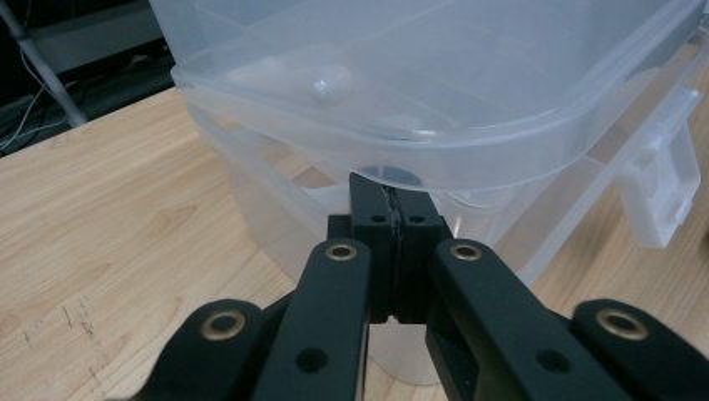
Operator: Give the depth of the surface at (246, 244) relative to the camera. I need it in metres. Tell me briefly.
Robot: The surface at (246, 244) is at a depth of 0.247 m.
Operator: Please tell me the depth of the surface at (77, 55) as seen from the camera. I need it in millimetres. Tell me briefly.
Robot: In camera coordinates, the surface at (77, 55) has a depth of 1302 mm.
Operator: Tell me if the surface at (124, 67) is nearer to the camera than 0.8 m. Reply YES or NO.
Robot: NO
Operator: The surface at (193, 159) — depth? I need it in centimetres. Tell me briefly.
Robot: Relative to the camera, the surface at (193, 159) sits at a depth of 31.0 cm.
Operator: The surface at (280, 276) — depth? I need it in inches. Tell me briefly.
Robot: The depth of the surface at (280, 276) is 9.0 in.
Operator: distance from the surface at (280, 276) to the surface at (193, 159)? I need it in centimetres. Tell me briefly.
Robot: The straight-line distance between the surface at (280, 276) and the surface at (193, 159) is 14.7 cm.
